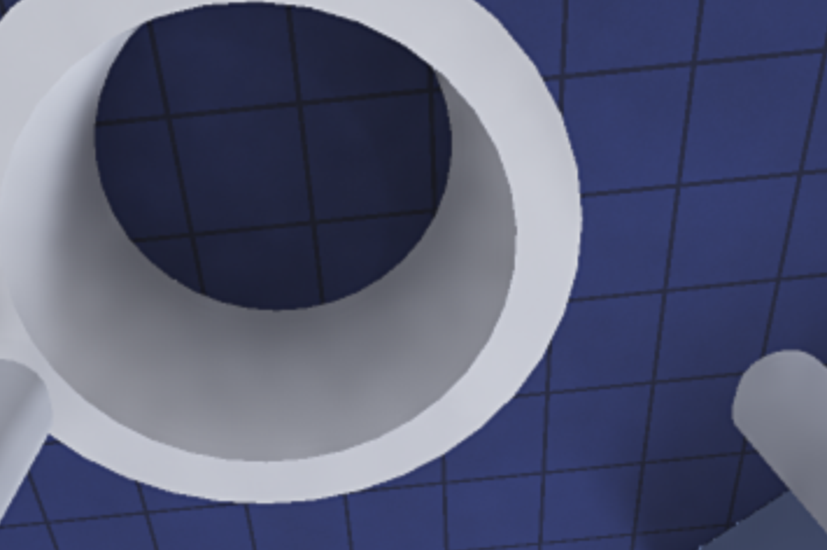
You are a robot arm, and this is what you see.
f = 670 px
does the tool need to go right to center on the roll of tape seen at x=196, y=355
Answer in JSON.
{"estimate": false}
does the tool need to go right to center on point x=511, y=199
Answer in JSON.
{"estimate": true}
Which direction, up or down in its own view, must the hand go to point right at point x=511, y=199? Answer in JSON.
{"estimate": "up"}
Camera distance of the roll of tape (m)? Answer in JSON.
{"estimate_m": 0.137}
